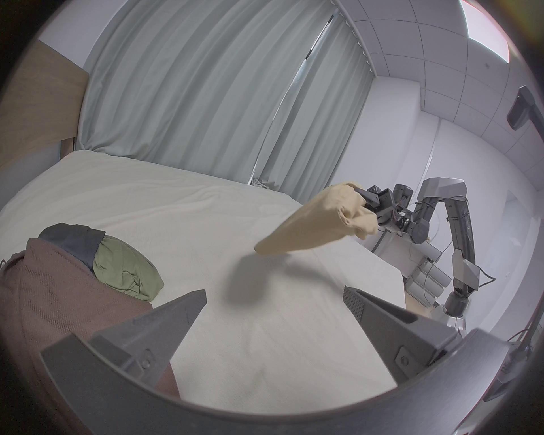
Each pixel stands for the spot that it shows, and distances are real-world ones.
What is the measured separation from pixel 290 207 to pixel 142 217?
1045 mm

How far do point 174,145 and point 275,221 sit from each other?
34.87 inches

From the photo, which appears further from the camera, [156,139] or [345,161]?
[345,161]

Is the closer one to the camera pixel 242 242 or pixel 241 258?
pixel 241 258

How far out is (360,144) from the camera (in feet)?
6.173

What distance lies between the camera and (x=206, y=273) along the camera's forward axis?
28.9 centimetres

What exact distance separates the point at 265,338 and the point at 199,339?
10.9 cm

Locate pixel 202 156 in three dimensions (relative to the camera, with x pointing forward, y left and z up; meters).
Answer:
(1.029, 0.536, 0.476)

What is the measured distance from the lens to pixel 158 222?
0.349m

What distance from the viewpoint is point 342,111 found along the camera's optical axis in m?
1.570

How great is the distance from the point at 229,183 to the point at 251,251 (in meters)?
0.837

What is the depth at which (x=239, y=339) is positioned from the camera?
0.638 feet

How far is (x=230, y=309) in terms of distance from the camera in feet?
0.783

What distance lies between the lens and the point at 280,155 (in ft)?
4.681

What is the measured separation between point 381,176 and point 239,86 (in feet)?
6.849

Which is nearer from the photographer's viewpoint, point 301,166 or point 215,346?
point 215,346

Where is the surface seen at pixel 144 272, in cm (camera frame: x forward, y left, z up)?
(18.6, 21.0, -9.0)

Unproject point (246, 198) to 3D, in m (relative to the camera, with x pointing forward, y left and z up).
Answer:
(0.929, 0.161, 0.124)

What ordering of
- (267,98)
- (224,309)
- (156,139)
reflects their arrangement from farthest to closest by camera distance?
(267,98) > (156,139) > (224,309)

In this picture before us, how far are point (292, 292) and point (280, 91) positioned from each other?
1.488m

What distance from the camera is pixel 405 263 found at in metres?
1.905

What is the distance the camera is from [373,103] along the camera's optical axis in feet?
5.422

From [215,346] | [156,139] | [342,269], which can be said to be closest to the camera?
[215,346]
